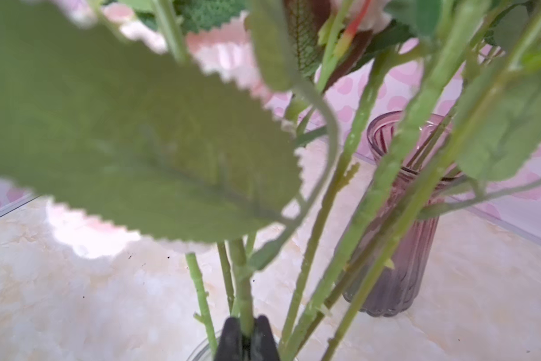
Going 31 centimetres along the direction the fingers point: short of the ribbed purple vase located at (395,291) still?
no
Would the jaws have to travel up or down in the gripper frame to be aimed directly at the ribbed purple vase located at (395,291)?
down
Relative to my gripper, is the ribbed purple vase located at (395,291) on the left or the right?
right
